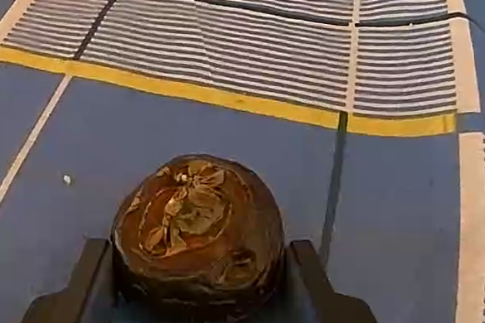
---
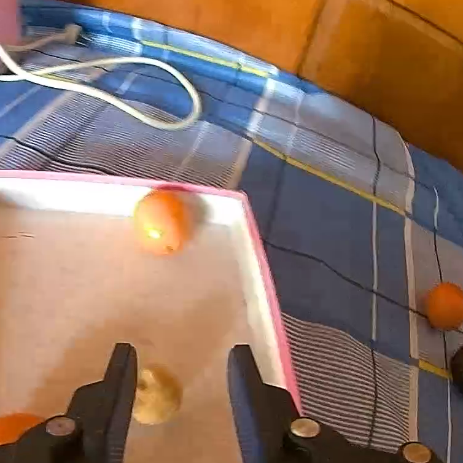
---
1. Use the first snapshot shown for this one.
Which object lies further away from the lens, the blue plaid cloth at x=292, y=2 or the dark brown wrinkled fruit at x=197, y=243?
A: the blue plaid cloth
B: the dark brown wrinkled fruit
A
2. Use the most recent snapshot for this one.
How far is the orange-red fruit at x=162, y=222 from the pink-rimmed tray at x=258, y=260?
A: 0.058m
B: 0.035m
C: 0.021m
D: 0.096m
A
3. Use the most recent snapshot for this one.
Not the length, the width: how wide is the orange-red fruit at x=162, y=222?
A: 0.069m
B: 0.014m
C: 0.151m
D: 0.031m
D
